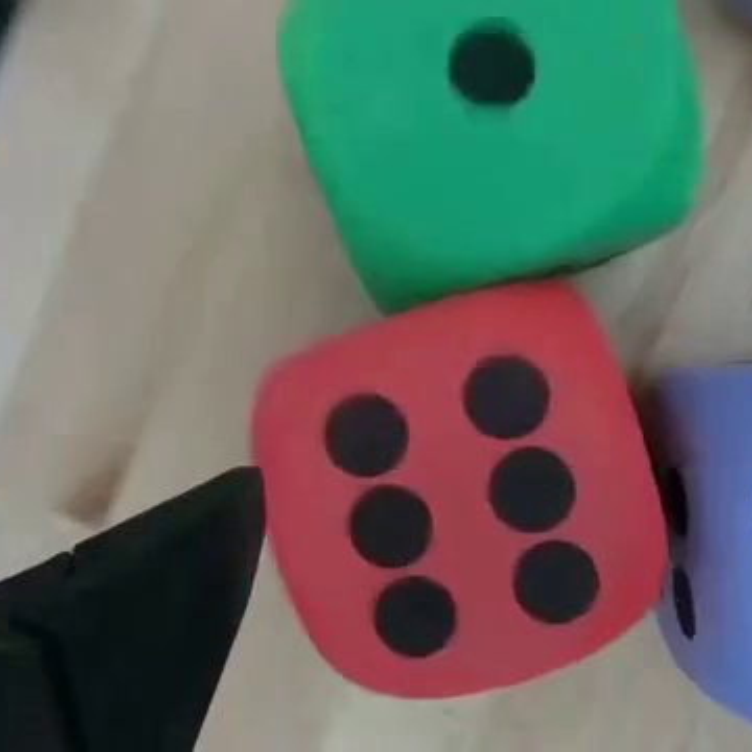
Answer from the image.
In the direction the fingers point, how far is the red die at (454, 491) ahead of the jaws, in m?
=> About 0.020 m.
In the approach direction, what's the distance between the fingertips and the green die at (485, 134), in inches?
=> About 1.7 in.
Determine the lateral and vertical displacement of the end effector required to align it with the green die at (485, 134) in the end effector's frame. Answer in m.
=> 0.003 m to the left and 0.054 m up.
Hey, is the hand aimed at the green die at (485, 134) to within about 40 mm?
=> Nope.
